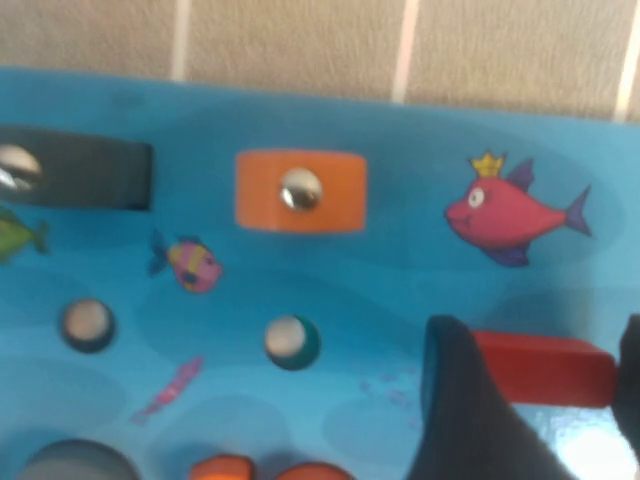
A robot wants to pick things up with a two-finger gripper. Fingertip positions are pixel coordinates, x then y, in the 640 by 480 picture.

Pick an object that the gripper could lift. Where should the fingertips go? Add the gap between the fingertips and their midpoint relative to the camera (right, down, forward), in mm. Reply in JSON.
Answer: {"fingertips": [[303, 274], [306, 101]], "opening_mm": 35, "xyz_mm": [-1, -12, 123]}

